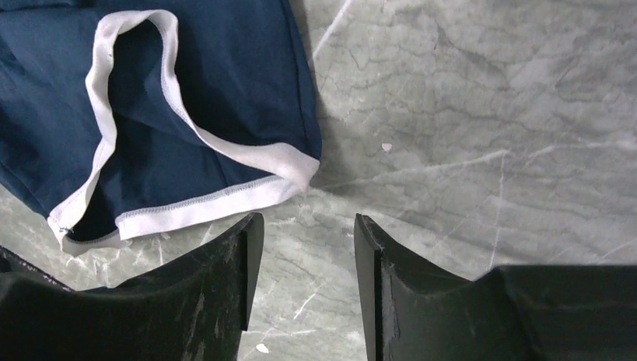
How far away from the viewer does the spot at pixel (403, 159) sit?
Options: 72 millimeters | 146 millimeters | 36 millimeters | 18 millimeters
146 millimeters
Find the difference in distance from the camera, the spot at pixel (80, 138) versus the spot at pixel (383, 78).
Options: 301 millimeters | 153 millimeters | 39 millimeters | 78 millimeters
78 millimeters
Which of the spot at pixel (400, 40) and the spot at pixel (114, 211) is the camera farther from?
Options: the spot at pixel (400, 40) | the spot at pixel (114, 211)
the spot at pixel (114, 211)
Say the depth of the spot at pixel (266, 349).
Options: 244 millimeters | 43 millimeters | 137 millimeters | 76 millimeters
244 millimeters
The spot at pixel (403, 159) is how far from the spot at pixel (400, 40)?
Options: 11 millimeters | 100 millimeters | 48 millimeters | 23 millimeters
48 millimeters
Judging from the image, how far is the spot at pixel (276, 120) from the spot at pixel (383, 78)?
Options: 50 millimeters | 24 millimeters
50 millimeters
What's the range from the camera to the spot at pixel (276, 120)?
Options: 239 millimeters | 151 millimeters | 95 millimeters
151 millimeters
